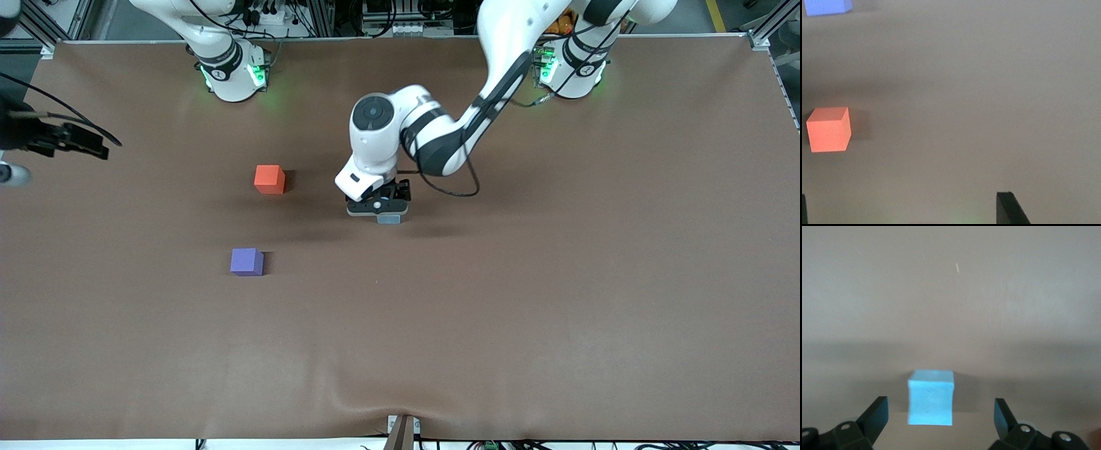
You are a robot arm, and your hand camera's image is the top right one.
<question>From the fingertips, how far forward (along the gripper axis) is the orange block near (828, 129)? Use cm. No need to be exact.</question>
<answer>The forward distance from the fingertips along the gripper's axis to the orange block near (828, 129) is 39 centimeters.</answer>
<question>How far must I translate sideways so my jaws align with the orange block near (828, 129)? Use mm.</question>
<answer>Taken left-right from the claw, the orange block near (828, 129) is located 148 millimeters left.</answer>
